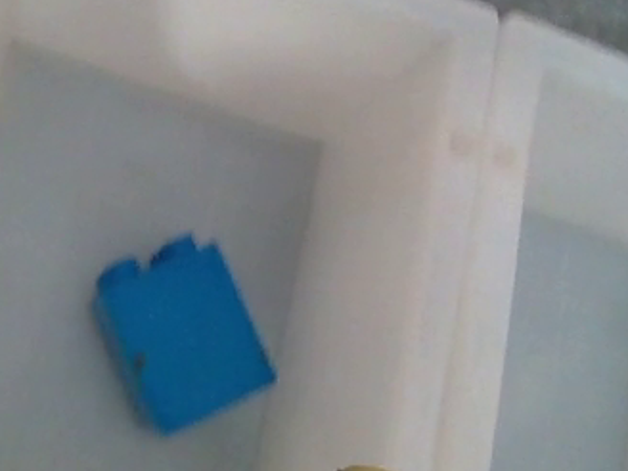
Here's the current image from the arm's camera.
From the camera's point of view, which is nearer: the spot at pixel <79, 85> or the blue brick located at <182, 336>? the blue brick located at <182, 336>
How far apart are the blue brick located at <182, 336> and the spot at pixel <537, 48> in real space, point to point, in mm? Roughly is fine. approx. 105 millimetres
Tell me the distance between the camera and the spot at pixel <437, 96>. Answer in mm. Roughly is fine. approx. 170 millimetres
